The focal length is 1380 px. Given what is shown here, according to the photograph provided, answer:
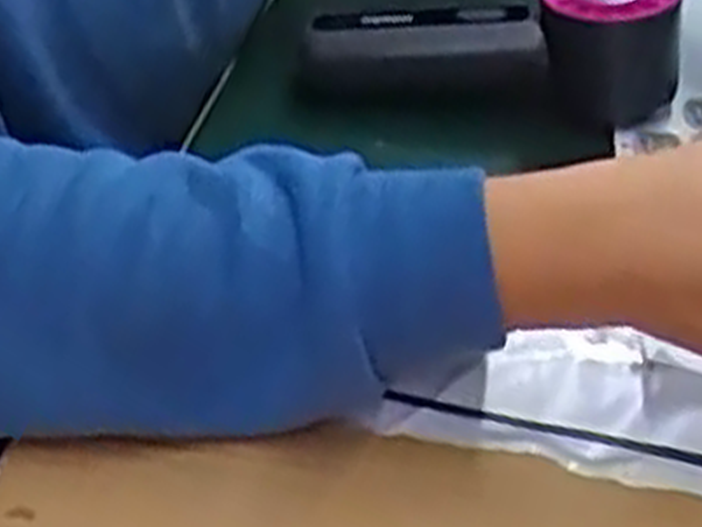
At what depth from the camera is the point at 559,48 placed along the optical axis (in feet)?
1.777

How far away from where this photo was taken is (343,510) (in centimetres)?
38.4

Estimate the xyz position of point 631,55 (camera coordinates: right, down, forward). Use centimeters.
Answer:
(10.9, -8.1, 53.3)

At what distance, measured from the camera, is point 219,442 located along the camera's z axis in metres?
0.411

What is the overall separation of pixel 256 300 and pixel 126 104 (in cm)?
16.6

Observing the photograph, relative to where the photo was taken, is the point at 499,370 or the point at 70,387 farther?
the point at 499,370

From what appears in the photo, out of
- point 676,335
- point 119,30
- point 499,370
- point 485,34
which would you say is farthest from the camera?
point 485,34

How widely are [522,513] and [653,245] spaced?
8.7 centimetres

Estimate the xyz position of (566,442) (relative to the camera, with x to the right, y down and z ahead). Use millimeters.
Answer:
(64, 53, 408)

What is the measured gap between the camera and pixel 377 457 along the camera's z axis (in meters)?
0.399

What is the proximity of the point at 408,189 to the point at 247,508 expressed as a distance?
9.9 centimetres

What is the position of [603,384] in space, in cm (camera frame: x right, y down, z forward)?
(8.0, 3.8, 43.6)

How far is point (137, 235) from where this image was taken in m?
0.372

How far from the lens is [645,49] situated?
1.741 ft

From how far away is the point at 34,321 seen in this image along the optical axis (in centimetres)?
37.2

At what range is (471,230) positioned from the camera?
360 millimetres

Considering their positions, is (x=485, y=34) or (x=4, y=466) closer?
(x=4, y=466)

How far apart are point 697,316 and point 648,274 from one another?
2.0 cm

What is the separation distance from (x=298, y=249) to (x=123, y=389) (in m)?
0.062

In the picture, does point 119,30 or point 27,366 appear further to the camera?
point 119,30

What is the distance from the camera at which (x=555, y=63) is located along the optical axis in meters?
0.545

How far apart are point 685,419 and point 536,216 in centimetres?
9.7

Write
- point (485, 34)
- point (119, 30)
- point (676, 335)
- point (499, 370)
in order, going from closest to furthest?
point (676, 335)
point (499, 370)
point (119, 30)
point (485, 34)
